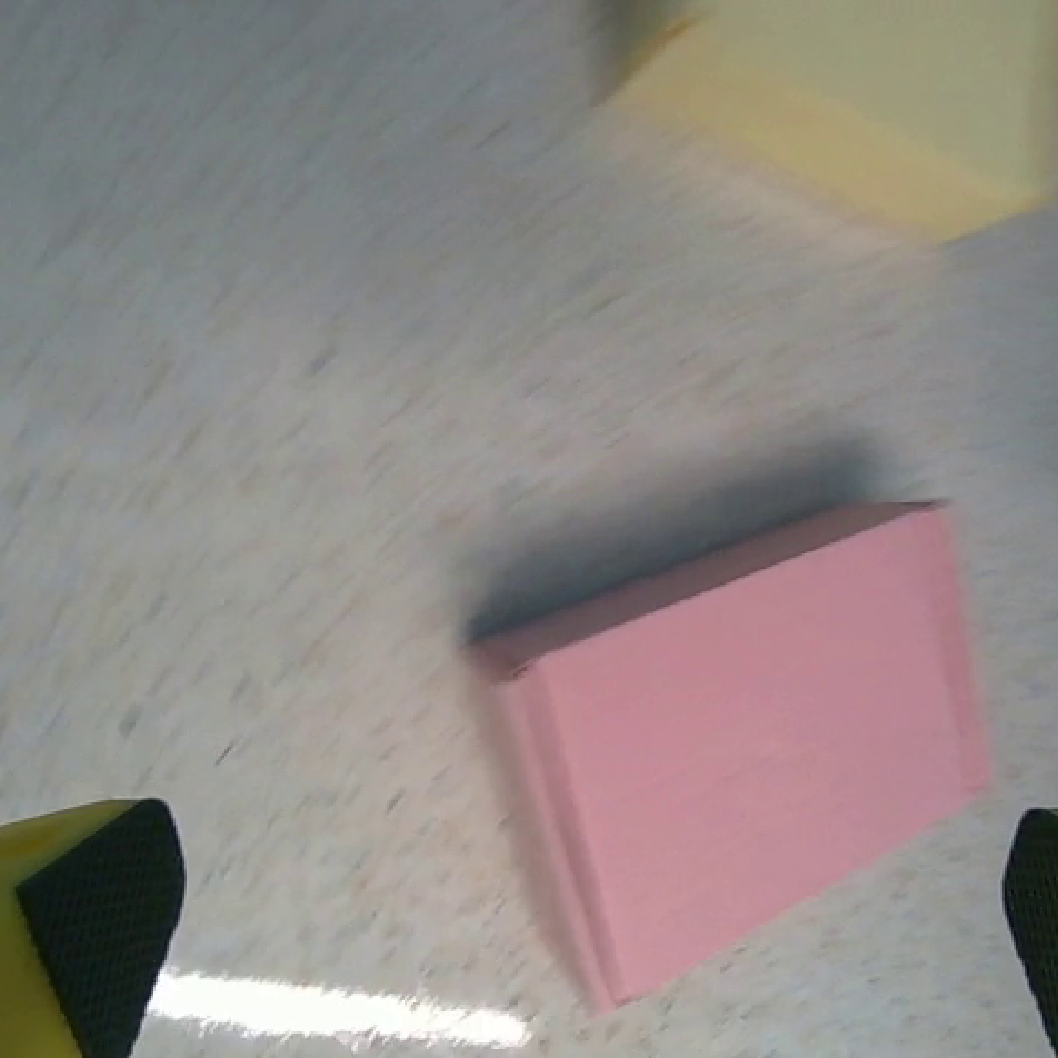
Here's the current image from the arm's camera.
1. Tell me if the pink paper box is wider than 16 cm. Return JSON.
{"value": false}
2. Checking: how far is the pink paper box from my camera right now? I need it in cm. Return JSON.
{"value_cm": 24.5}
